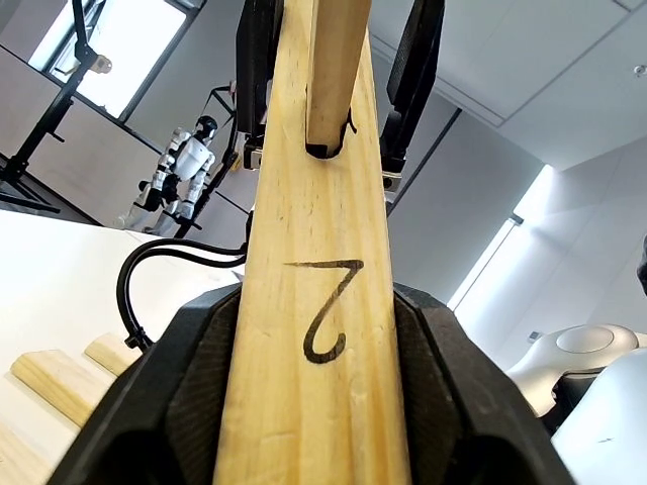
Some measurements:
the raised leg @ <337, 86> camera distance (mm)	90
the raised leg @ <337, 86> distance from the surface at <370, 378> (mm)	81
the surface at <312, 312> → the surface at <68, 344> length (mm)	396
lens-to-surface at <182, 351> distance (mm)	60
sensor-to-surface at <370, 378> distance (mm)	71
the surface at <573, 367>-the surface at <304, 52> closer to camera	surface at <304, 52>
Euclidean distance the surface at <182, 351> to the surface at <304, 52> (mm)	126
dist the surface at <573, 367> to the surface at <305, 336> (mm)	268
